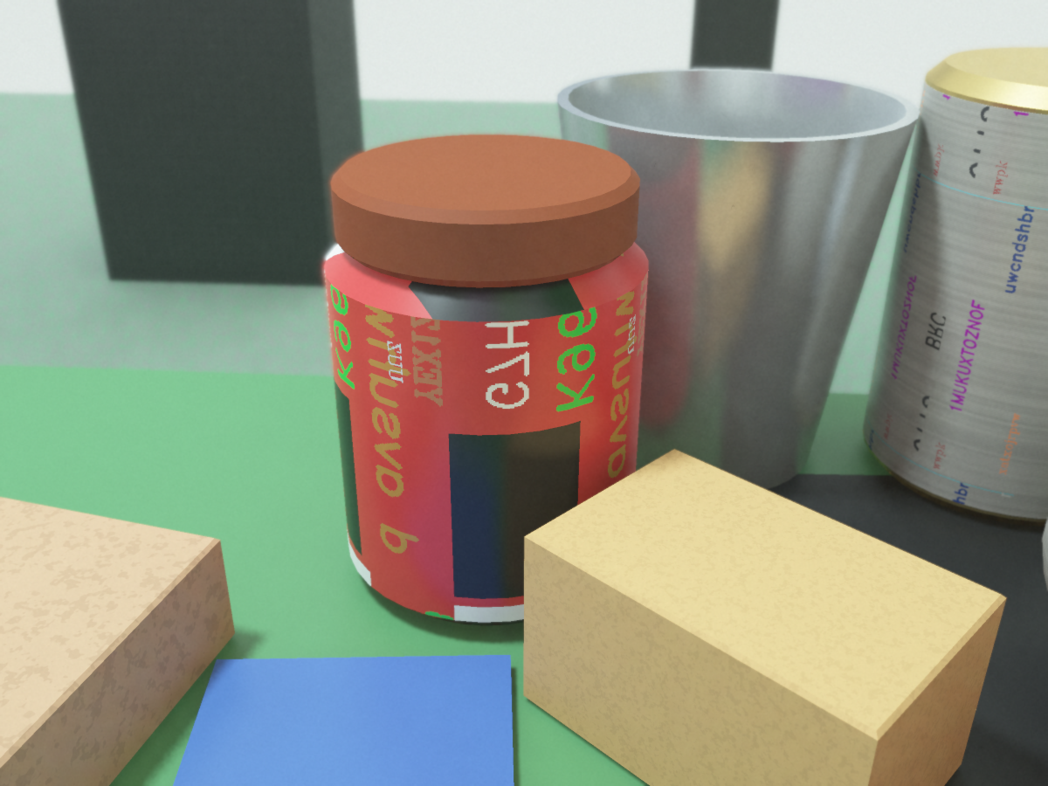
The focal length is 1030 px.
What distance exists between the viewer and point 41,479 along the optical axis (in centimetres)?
28.7

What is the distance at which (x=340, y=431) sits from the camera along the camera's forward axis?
0.752 ft

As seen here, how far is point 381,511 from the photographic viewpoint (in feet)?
0.726

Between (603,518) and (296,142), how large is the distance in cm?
231.1

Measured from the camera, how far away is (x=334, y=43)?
2457 millimetres

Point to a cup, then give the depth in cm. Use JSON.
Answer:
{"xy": [746, 246], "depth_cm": 23.8}

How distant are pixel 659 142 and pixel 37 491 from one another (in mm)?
191

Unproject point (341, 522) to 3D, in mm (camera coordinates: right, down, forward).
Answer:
(-48, 34, 269)

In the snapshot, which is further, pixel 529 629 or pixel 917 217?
pixel 917 217

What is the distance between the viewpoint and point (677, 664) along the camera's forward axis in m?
0.174

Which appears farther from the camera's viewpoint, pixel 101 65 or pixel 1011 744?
pixel 101 65

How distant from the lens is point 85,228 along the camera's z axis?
9.606 feet

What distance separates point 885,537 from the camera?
0.864ft

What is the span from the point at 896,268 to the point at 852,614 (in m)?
0.131

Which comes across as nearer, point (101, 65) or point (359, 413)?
point (359, 413)

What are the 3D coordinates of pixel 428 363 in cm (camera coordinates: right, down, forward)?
(-1.8, -0.6, 19.8)

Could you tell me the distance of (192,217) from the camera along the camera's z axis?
8.082 feet

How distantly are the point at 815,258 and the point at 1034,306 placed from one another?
0.052m
